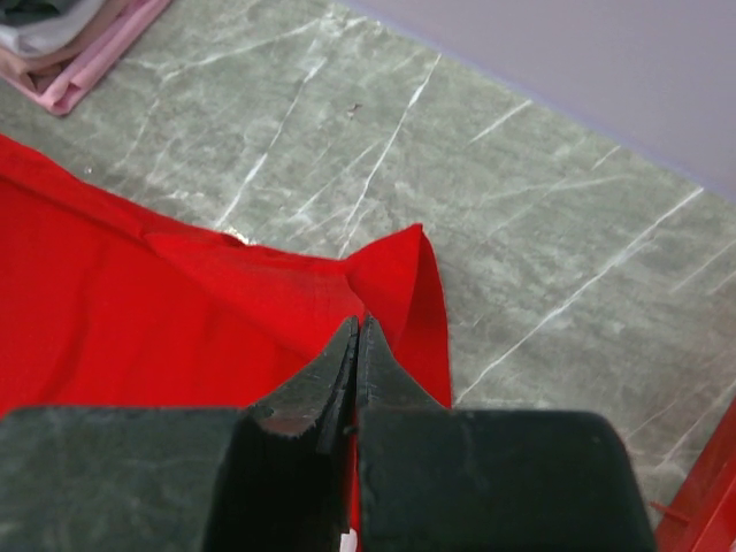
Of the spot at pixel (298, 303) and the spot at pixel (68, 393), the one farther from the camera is the spot at pixel (68, 393).
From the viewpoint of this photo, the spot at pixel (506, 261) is 14 in away.
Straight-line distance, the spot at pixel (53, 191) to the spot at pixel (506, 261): 16 in.
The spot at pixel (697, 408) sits 12 in from the camera.
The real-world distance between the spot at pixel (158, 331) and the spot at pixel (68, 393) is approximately 3 in.
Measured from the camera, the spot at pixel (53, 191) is 16 in away.
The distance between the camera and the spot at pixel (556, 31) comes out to 13 in.
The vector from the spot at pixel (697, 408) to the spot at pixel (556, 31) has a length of 11 in.
